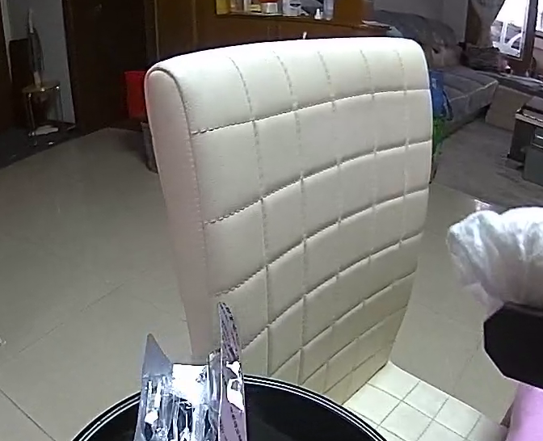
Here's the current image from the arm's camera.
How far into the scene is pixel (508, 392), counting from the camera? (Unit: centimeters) 133
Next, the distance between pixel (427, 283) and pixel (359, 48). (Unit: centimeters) 148
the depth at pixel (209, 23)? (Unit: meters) 2.50
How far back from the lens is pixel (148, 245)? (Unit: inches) 79
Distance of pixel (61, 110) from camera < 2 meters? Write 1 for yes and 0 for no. 0
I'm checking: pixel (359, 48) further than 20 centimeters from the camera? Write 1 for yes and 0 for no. 1
